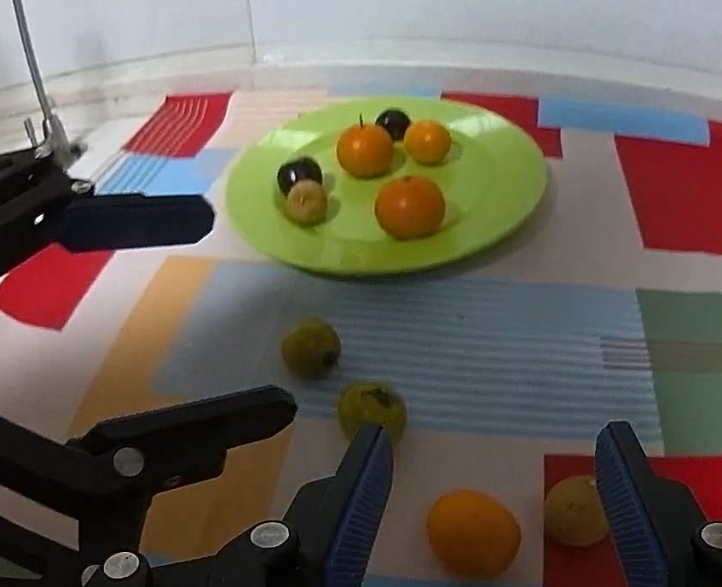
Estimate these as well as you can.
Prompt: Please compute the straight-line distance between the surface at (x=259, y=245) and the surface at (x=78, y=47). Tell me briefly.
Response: Estimated: 43.5 centimeters.

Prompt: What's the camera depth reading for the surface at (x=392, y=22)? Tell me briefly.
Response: Close to 42.3 centimeters.

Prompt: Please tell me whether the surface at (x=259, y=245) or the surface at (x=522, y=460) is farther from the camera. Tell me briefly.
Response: The surface at (x=259, y=245), by depth.

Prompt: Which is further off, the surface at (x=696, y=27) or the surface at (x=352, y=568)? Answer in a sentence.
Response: That's the surface at (x=696, y=27).

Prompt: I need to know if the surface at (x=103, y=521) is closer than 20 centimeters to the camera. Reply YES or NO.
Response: YES

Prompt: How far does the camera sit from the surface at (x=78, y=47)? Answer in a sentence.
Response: I'd estimate 50.7 centimeters.

